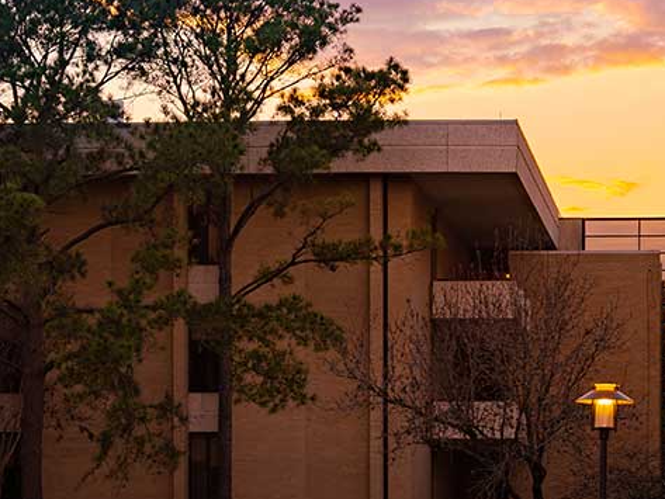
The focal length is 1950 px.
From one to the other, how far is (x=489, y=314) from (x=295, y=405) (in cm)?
828

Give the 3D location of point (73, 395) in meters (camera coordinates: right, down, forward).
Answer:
(-6.40, 3.63, 49.34)

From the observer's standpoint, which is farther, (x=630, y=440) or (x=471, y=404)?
(x=630, y=440)

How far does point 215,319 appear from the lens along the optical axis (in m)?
47.8

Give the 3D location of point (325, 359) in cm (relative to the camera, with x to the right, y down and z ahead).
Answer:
(-19, 302, 5405)

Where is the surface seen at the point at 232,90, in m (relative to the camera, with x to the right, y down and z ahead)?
(-2.58, -4.13, 51.13)

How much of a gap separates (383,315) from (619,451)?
11.1 meters

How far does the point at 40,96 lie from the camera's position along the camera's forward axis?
4938cm

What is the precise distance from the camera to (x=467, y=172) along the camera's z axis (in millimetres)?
55230

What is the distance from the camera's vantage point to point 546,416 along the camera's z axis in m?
40.8

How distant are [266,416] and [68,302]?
830 cm

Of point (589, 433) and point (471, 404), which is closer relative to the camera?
point (471, 404)

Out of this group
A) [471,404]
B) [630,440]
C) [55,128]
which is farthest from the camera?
[630,440]

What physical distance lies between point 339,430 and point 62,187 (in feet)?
40.2

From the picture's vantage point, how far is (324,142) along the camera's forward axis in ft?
165

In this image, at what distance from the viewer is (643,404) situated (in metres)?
62.5

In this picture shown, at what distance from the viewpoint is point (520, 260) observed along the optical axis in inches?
2408

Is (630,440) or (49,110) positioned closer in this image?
(49,110)

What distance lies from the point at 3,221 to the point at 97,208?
1296cm

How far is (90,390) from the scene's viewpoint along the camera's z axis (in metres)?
46.3

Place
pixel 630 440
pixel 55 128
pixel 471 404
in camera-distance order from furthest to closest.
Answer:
1. pixel 630 440
2. pixel 55 128
3. pixel 471 404

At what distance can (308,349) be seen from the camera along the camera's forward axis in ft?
184

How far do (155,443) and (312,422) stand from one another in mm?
5306
